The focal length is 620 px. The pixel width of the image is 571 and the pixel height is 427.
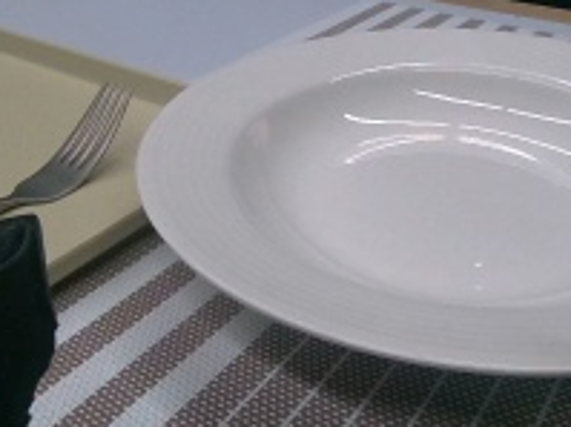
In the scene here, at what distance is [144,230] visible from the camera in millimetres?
228

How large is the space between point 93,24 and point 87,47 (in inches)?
1.95

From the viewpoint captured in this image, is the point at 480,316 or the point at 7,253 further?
the point at 480,316

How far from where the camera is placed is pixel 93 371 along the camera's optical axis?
0.174 metres

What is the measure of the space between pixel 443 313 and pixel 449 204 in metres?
0.083

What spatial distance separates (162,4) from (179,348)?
1.167ft

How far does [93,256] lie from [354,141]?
0.116 metres

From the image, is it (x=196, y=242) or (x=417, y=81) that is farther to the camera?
(x=417, y=81)

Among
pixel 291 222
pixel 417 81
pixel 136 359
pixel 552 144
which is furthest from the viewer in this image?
pixel 417 81

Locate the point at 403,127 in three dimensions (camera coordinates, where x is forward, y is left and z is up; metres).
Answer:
(0.266, -0.050, 0.037)

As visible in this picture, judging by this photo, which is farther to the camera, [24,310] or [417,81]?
[417,81]

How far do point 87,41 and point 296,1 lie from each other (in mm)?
156

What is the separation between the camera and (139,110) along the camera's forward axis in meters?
0.306

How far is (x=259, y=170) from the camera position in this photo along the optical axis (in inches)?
8.86

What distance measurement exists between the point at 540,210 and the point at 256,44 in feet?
0.741

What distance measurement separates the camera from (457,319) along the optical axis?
0.146 m

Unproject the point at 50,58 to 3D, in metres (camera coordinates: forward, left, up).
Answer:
(0.355, 0.135, 0.089)

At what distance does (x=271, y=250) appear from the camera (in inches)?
6.89

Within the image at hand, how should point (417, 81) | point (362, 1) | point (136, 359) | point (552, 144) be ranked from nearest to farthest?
1. point (136, 359)
2. point (552, 144)
3. point (417, 81)
4. point (362, 1)

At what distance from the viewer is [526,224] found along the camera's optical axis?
0.696ft

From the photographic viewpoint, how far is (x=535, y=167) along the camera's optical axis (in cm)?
23.7

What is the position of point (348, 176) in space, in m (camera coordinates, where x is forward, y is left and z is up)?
(0.242, -0.025, 0.015)

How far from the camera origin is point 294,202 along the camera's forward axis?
224 millimetres
